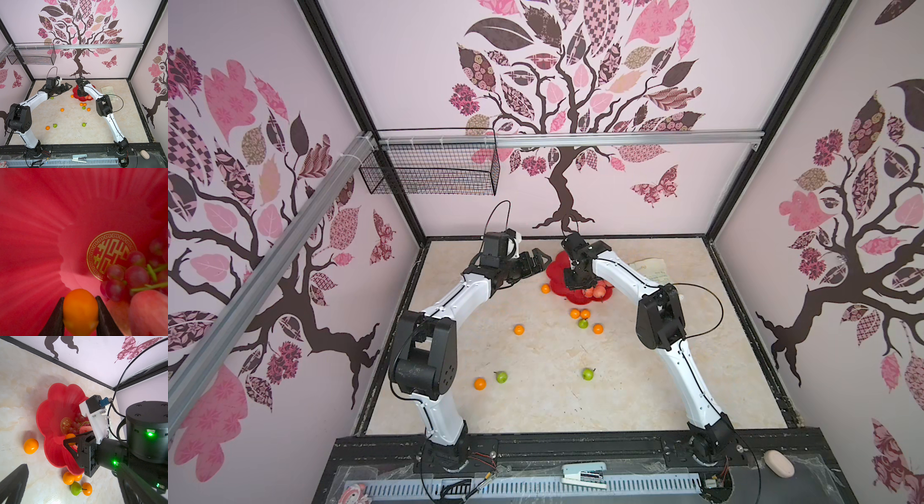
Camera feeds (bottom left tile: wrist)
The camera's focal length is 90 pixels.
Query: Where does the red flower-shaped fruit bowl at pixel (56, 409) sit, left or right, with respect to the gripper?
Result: left
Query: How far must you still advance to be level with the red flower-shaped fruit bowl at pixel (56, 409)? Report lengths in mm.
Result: 220 mm
